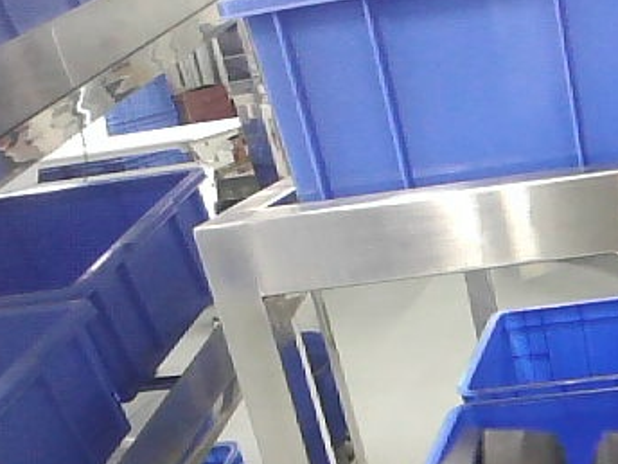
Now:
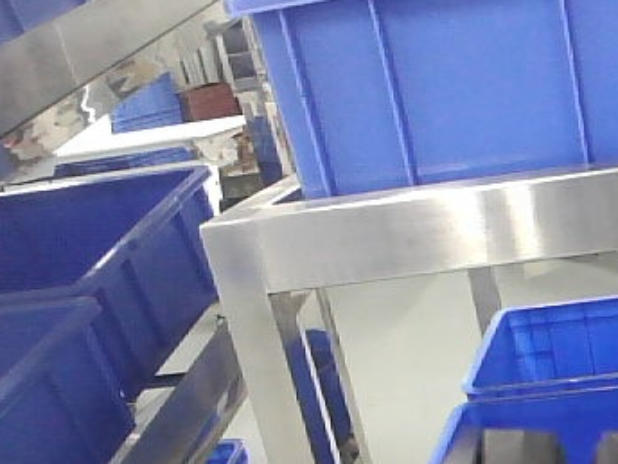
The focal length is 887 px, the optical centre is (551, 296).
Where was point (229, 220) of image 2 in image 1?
[222, 223]
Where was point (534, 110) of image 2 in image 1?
[529, 112]
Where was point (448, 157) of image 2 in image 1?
[443, 159]
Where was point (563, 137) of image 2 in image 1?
[558, 139]
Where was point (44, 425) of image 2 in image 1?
[38, 428]
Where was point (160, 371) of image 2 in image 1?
[156, 374]
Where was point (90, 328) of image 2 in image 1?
[85, 330]
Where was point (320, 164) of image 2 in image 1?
[315, 166]
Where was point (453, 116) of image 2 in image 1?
[448, 118]
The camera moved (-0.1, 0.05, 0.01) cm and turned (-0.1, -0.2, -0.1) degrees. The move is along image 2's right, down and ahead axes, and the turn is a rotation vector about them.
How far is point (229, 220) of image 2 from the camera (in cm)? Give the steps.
Match in image 1: (222, 223)
Lens distortion: small
Corrected for the turn = (222, 223) rotated by (0.1, 0.2, 0.1) degrees = (226, 221)
Shift in x = 226 − 229 = -3 px, too small to triangulate
Estimated depth ≈ 65.9 cm
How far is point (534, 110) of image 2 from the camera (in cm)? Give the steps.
Match in image 1: (529, 112)
Lens distortion: small
Corrected for the turn = (529, 112) rotated by (0.1, 0.2, 0.1) degrees = (532, 110)
Shift in x = 532 − 534 = -2 px, too small to triangulate
Estimated depth ≈ 65.5 cm
